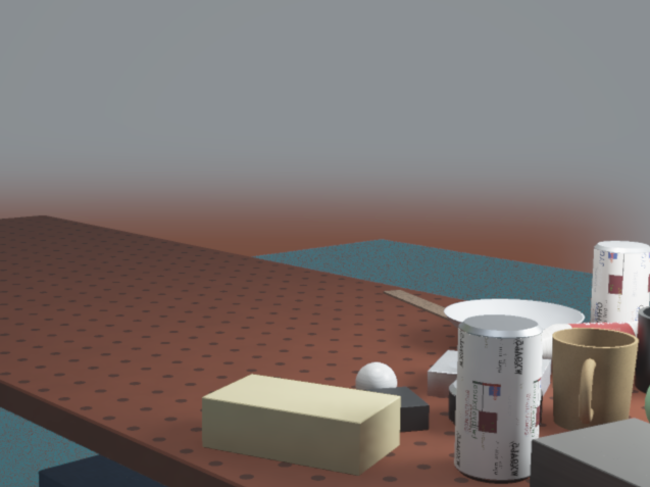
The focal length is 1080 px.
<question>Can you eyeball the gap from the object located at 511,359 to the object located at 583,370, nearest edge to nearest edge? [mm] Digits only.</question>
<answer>63</answer>
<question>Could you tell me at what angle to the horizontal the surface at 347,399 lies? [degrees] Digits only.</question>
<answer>0</answer>
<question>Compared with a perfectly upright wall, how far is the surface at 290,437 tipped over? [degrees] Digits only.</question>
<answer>0</answer>
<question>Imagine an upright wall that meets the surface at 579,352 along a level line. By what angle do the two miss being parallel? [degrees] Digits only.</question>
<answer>3</answer>
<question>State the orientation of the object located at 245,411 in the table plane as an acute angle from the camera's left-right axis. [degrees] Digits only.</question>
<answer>27</answer>
